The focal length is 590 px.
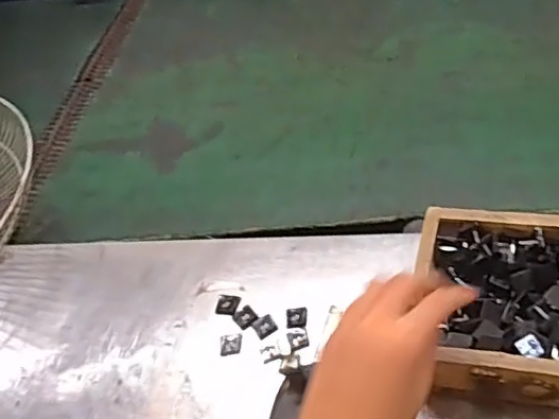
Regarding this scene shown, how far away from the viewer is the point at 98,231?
2.533 ft

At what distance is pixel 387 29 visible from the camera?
32.66 inches

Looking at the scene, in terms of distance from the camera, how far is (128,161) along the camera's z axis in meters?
0.83

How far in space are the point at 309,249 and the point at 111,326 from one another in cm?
19.5

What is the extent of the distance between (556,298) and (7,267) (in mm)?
558

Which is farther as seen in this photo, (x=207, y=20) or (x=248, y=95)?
(x=207, y=20)

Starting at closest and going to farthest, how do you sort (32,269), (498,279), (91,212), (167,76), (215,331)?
(498,279) → (215,331) → (32,269) → (91,212) → (167,76)

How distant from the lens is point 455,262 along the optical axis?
1.671ft

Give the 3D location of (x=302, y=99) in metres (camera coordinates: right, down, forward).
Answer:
(0.035, -0.145, 0.795)

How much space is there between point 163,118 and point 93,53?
8.30 inches

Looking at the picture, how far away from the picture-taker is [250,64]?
881 mm

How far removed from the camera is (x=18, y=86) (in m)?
1.08

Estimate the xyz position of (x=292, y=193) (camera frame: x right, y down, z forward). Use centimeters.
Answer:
(1.9, -1.9, 70.5)

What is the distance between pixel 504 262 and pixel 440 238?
61 millimetres

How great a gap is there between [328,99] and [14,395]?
454 millimetres

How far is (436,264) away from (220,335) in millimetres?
209

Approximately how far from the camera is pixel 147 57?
958 mm

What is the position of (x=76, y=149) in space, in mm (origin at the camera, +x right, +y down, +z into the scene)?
(-251, -81, 869)

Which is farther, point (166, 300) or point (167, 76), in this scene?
point (167, 76)

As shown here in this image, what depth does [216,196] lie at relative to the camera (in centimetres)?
73.8

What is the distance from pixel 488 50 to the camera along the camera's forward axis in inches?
29.14

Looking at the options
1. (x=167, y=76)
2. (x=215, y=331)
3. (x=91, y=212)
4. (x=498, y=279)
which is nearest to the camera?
(x=498, y=279)

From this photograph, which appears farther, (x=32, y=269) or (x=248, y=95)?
(x=248, y=95)
